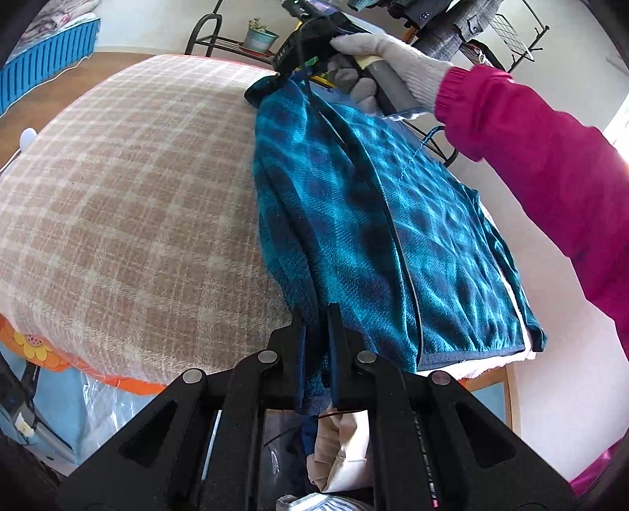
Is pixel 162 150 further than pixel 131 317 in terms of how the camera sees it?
Yes

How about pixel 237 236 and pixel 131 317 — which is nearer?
pixel 131 317

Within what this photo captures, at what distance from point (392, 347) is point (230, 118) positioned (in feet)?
1.082

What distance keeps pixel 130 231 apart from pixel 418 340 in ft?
0.832

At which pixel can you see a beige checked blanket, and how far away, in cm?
(129, 204), 16.1 cm

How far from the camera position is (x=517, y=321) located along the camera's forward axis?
0.316m

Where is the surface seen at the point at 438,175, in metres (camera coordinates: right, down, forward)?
(0.294, -0.178, 0.507)

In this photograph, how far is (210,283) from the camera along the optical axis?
0.528ft

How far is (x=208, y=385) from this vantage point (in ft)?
0.214

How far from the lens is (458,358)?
20.8cm

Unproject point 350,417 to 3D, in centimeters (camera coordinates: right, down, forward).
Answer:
(5.6, 27.0, 32.2)

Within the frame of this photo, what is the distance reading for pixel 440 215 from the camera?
0.359 meters

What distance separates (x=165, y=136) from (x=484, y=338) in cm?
47.3

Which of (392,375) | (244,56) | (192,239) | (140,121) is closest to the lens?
(392,375)

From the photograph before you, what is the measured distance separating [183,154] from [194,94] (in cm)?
17.4

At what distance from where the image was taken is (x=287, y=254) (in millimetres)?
142

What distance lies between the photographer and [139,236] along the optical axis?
6.01 inches

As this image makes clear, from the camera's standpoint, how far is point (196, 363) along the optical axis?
0.127 m
